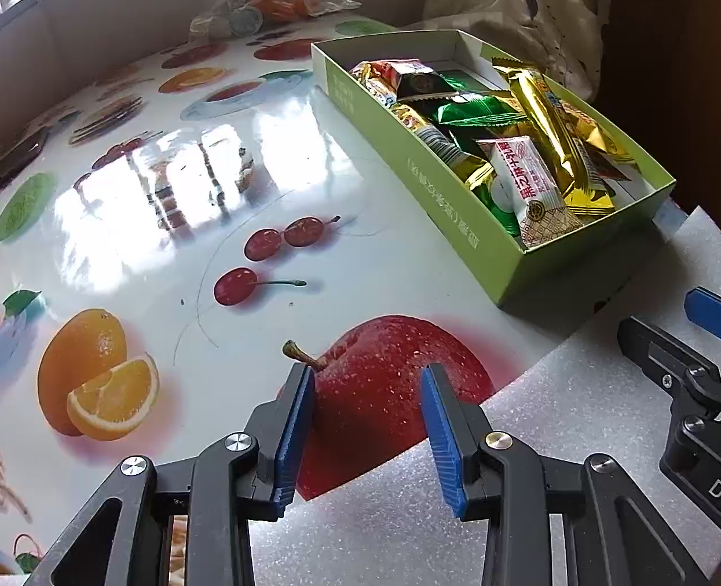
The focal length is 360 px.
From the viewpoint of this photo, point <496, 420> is one hundred fourteen millimetres away.
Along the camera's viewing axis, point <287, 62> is three hundred millimetres out.
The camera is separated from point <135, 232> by one hundred seventy-three millimetres.
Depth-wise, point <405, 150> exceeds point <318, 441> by fifty-one millimetres.
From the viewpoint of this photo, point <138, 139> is two hundred thirty-four millimetres away.
